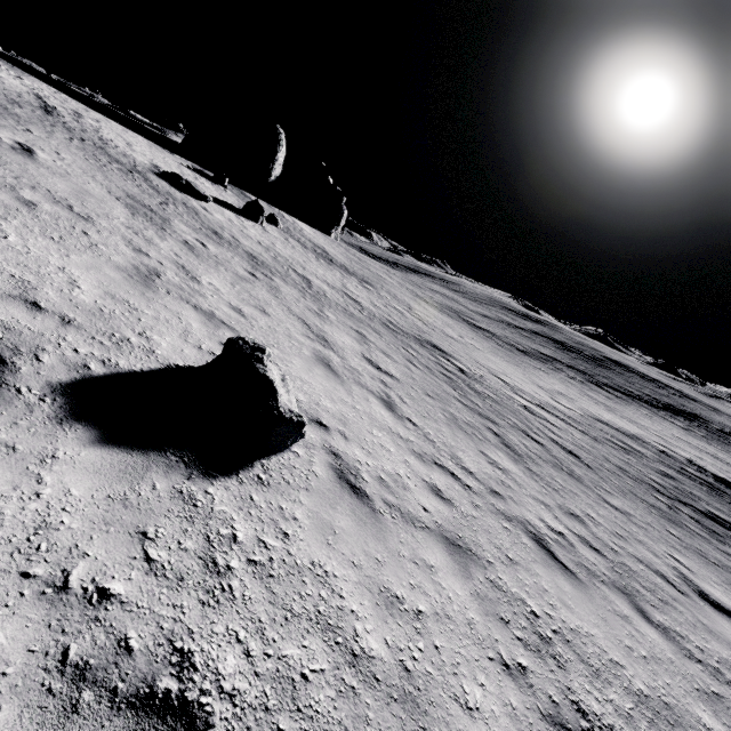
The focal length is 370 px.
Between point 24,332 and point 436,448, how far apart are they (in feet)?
23.0

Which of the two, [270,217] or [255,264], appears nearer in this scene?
[255,264]

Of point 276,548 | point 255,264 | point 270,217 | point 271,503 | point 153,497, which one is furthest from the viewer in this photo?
point 270,217

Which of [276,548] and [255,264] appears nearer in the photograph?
[276,548]

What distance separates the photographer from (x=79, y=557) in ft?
8.41

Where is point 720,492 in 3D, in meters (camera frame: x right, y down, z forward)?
(18.63, 6.69, 19.20)

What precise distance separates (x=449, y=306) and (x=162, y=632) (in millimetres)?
44222

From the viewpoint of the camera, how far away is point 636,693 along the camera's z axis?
4578 mm

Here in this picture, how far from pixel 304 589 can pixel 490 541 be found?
3.68m

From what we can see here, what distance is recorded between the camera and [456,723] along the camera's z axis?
305 cm

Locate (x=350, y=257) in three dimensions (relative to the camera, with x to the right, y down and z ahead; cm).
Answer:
(-165, -1156, 3916)

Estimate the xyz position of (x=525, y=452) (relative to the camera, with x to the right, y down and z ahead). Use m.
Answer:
(4.93, 2.69, 11.23)

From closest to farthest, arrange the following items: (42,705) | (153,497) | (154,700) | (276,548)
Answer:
(42,705) → (154,700) → (153,497) → (276,548)

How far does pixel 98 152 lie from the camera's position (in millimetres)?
14023

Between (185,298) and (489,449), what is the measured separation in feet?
27.0

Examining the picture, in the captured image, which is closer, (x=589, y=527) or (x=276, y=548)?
(x=276, y=548)

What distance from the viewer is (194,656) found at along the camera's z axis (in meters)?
2.45

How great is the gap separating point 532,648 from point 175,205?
16763 mm

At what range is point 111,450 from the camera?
3441 mm

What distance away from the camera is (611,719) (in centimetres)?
402

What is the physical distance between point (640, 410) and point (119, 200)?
3970cm

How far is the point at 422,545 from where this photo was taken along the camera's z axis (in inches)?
191

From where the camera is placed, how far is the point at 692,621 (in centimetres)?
704
